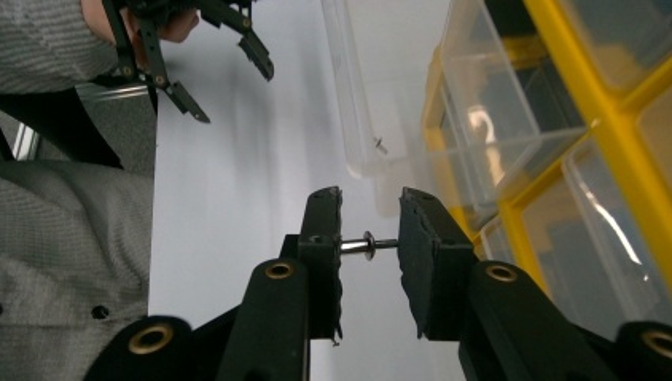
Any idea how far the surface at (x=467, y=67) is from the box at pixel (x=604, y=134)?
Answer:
The distance of the surface at (x=467, y=67) from the box at pixel (x=604, y=134) is about 10.2 cm.
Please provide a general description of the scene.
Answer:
A black gripper is positioned above a white work surface, with a second black gripper near a person's hand at the upper left. Clear plastic containers and a yellow-framed storage unit occupy the right side. A person in grey textured clothing is partly visible on the left.
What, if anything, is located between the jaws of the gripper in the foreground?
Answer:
A small, shiny metal pin-like object.
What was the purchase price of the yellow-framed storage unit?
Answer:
The photo does not show what the storage unit cost.
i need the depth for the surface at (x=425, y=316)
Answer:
Relative to the camera, the surface at (x=425, y=316) sits at a depth of 7.9 cm.
